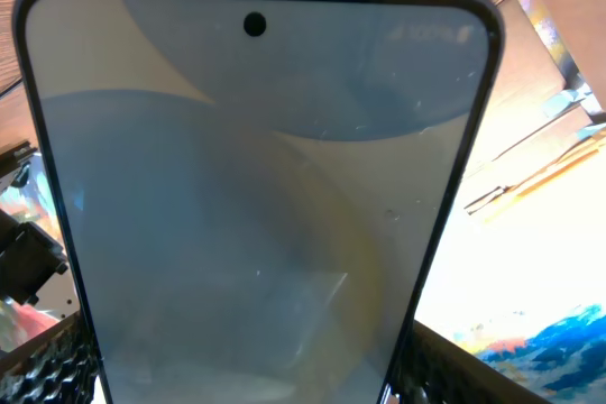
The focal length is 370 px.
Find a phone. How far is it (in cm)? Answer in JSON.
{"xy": [251, 202], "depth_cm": 7.2}
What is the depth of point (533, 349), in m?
1.233
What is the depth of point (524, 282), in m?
1.082
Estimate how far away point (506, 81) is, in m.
0.799
